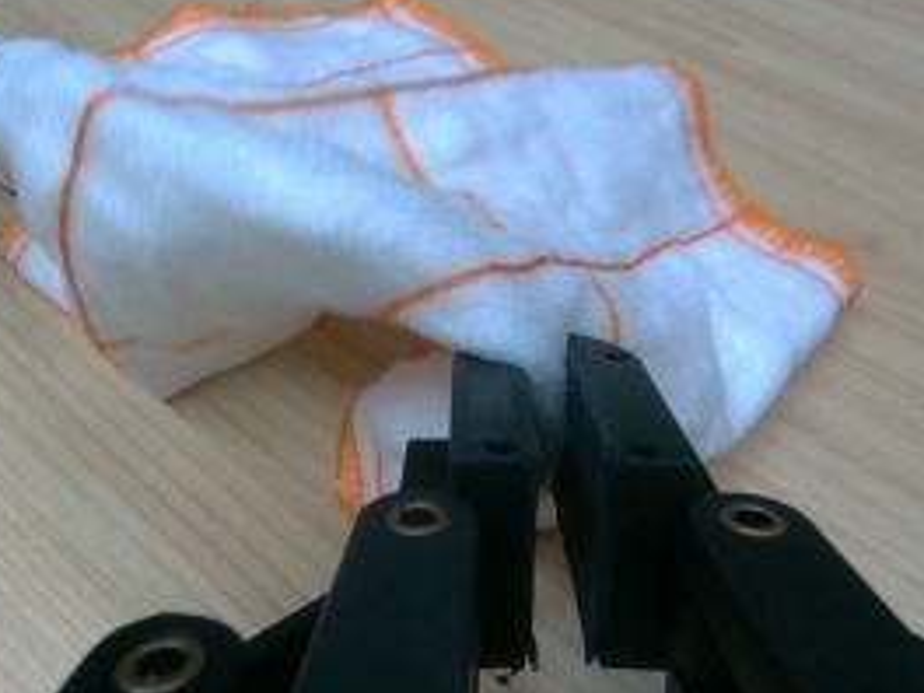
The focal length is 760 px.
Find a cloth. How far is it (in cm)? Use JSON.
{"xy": [281, 166], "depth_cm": 10.9}
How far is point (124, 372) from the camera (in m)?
0.154
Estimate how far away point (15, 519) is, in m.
0.143
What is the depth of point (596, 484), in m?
0.081
